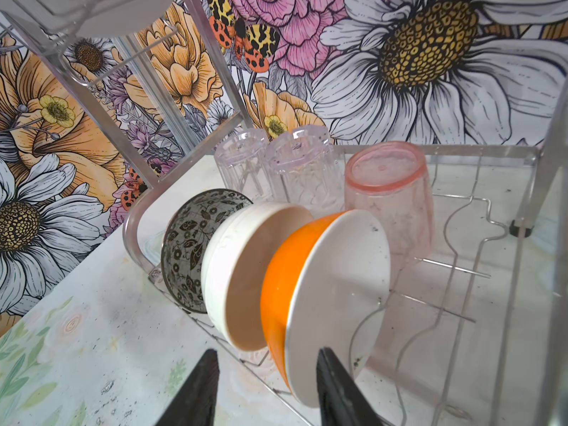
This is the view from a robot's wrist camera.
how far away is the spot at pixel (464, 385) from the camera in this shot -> ~18.6 centimeters
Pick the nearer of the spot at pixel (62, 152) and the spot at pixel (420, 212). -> The spot at pixel (420, 212)
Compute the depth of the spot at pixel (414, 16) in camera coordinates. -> ~30.2 centimeters
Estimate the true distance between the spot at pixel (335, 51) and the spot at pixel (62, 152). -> ~62.1 centimeters
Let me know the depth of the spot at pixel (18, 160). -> ~47.3 centimeters
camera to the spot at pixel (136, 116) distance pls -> ~64.3 centimeters
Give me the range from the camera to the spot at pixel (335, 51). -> ~37.2 centimeters
